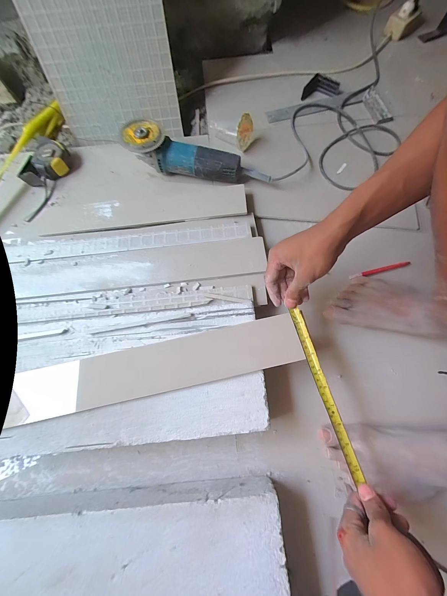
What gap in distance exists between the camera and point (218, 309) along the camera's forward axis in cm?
41.8

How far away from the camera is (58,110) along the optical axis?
0.611 meters

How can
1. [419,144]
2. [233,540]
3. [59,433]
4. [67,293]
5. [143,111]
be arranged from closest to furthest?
[419,144] → [233,540] → [59,433] → [67,293] → [143,111]

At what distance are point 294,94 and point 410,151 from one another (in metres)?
0.545

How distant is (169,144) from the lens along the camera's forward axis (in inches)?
20.89

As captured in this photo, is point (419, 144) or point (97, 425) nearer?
point (419, 144)

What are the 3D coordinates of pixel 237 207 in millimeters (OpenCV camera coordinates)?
(30, -192, 511)

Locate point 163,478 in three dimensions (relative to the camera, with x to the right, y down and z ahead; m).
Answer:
(-0.100, 0.304, 0.406)

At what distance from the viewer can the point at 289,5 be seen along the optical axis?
0.633 meters

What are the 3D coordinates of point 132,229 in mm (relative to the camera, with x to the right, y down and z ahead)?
(-194, -147, 518)

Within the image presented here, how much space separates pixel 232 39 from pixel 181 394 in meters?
0.918

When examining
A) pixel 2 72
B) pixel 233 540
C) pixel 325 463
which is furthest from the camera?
pixel 2 72

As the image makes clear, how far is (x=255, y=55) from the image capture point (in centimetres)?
69.6

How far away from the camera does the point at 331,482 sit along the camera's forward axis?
39.8 cm

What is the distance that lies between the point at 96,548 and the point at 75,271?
435 mm

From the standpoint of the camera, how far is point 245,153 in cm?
60.7

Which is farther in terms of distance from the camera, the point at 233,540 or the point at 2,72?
the point at 2,72

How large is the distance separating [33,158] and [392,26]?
1012mm

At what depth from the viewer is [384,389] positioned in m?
0.433

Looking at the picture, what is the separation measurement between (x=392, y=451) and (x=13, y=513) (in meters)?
0.569

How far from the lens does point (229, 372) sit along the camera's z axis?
37.8 cm

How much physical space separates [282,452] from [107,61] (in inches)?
35.20
